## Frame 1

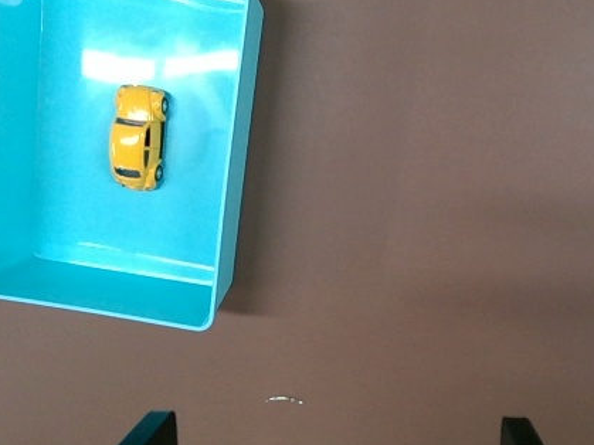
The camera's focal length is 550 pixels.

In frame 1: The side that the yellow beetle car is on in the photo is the left.
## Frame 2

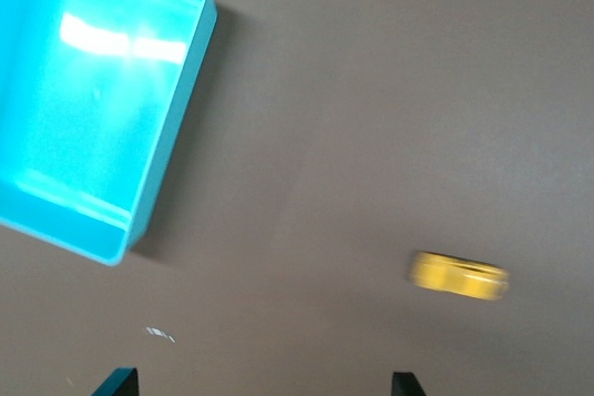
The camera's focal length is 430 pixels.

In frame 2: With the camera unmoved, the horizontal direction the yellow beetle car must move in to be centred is left.
